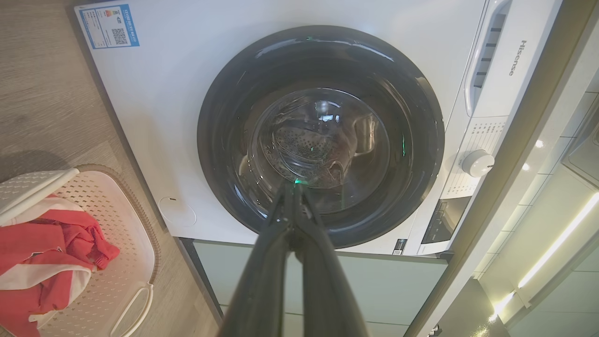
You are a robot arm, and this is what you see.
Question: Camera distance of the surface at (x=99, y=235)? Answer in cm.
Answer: 42.0

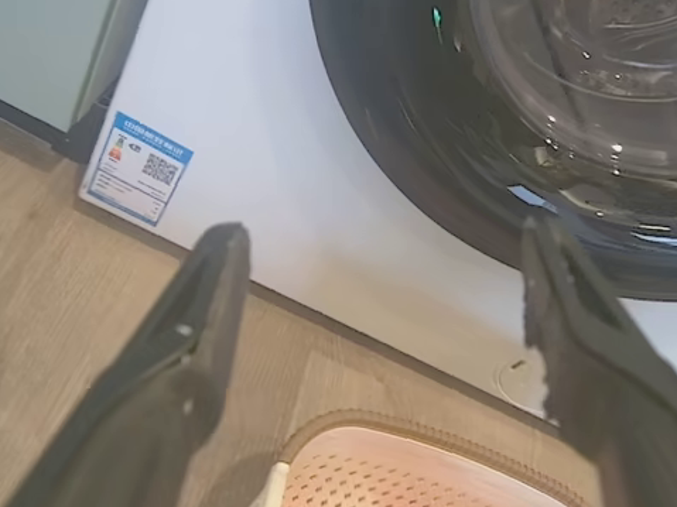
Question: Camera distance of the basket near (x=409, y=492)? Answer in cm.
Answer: 56.6

